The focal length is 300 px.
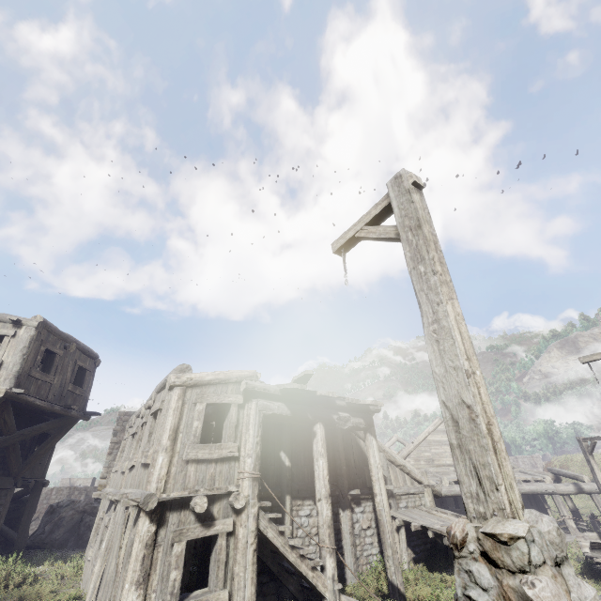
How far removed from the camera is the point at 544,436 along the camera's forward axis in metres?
65.8

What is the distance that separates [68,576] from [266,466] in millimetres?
8502

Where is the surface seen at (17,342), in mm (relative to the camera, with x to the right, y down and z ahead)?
(-10865, 1604, 11531)

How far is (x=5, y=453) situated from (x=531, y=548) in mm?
18576

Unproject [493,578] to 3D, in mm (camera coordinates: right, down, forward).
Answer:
(1170, 1688, 1821)

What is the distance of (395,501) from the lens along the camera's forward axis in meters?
12.0

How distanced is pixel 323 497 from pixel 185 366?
17.2 feet

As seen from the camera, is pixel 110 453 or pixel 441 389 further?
pixel 110 453

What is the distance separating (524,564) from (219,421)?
9.33 m

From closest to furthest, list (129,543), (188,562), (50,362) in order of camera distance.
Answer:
(129,543)
(188,562)
(50,362)

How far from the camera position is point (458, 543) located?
6.57 feet

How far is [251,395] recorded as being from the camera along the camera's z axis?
8.62 metres

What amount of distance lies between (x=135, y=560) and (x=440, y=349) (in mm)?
7096

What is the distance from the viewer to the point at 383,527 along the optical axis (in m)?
8.98

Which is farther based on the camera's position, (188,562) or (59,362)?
(59,362)

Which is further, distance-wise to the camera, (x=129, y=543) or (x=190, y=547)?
(x=190, y=547)

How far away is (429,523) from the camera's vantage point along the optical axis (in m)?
10.7

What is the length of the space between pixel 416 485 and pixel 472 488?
13605mm

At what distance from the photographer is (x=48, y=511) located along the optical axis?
56.7ft

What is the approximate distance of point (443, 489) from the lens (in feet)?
54.5

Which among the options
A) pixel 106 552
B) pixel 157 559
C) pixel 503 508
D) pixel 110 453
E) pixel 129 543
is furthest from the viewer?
pixel 110 453

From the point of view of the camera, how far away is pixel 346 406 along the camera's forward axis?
9.98 m

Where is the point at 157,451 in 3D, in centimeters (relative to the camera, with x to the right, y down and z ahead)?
(-328, 345, 689)
